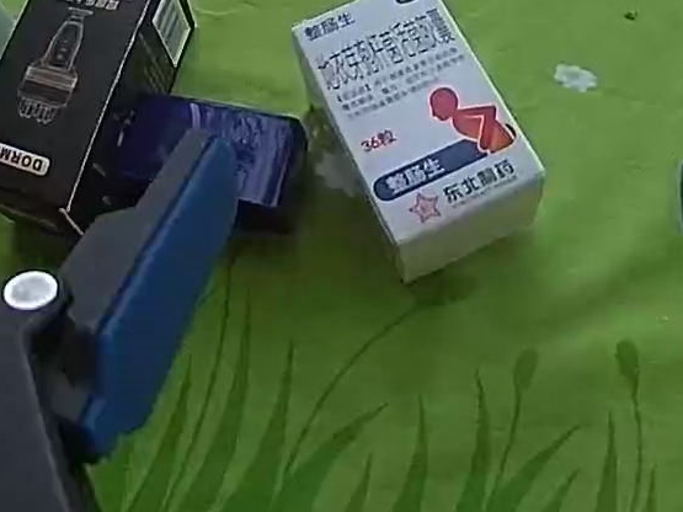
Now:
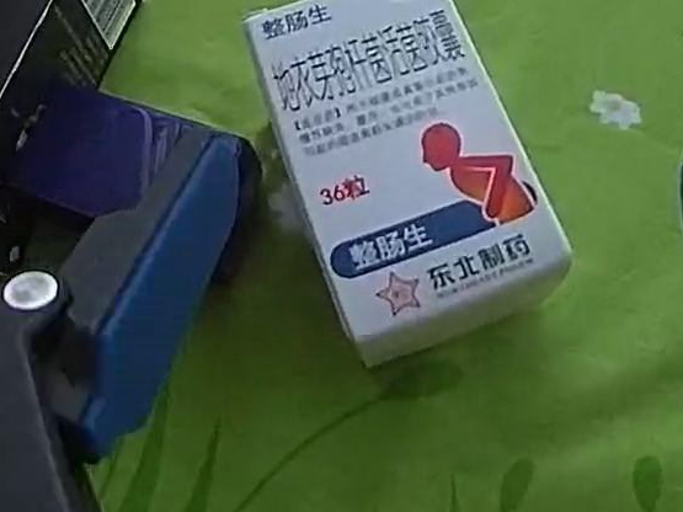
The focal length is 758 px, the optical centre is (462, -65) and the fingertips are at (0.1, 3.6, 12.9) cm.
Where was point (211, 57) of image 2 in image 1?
[256, 64]
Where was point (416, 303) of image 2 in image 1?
[437, 213]
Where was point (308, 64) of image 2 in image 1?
[342, 55]
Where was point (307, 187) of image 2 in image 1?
[352, 141]
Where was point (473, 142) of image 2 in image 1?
[466, 98]
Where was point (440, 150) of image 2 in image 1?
[443, 106]
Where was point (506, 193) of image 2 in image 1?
[493, 132]
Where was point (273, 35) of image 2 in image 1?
[314, 37]
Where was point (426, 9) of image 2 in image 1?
[423, 8]
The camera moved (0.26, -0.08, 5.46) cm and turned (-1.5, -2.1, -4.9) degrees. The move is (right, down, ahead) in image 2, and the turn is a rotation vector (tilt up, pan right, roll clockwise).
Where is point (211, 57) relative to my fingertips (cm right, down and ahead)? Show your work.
In image 1: (256, 64)
Lens distortion: small
With the camera's turn undone = (256, 64) rotated by (1.5, 2.1, 4.9) degrees = (277, 26)
Shift in x = 277 - 211 = 66 px
Pixels from centre = 277 - 462 = -185 px
Depth = (focal length × move right - pixels from centre × move ahead) / shift = (758 × 0.26 - (-185) × 5.46) / 66 = (197.08 - (-1010.1)) / 66 = 1207.18 / 66 = 18.3 cm
Right of the camera ≈ -6.4 cm
Down from the camera ≈ 3.1 cm
Offset = (right, down, depth) - fingertips = (-6.4, 3.1, 18.3) - (0.1, 3.6, 12.9) = (-6.5, -0.5, 5.4) cm
Between the fingers? no
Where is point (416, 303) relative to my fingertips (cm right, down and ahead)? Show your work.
In image 1: (437, 213)
Lens distortion: too large to triangulate
Depth by eye ≈ 11.1 cm
Right of the camera ≈ -0.7 cm
Down from the camera ≈ 5.9 cm
Offset = (right, down, depth) - fingertips = (-0.7, 5.9, 11.1) - (0.1, 3.6, 12.9) = (-0.8, 2.3, -1.8) cm
Between the fingers? maybe
